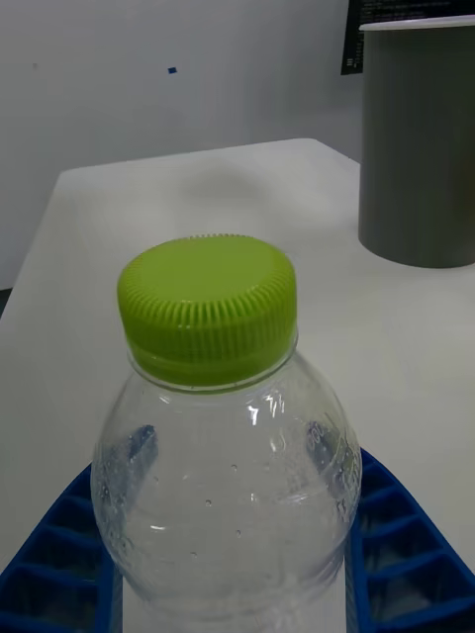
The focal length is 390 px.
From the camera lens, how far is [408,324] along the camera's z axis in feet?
1.215

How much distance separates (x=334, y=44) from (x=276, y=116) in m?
0.360

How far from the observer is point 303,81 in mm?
1676

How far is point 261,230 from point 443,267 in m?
0.240

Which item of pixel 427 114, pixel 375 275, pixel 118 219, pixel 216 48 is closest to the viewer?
pixel 427 114

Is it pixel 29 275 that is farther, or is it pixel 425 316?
pixel 29 275

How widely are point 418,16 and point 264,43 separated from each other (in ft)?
1.844

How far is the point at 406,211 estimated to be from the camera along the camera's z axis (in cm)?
41.8

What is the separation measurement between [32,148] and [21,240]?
41.6cm

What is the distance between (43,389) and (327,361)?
24.5cm

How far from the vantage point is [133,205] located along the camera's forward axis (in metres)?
0.669

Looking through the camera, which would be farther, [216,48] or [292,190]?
[216,48]

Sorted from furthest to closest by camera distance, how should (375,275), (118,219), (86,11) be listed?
(86,11) > (118,219) > (375,275)

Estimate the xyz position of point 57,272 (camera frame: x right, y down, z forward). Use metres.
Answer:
(-0.223, -0.060, 0.492)

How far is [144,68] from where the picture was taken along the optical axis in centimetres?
148.9

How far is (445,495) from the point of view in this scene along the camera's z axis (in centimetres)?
23.9

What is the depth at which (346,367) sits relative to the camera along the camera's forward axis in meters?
0.332

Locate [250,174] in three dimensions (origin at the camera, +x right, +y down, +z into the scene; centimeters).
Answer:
(3.4, -28.7, 76.5)

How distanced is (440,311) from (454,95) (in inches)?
7.57

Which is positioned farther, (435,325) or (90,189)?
(90,189)

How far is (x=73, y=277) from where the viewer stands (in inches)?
18.84

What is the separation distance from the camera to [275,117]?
68.37 inches

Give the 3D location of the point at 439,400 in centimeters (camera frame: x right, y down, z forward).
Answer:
(15.9, 6.2, 29.8)
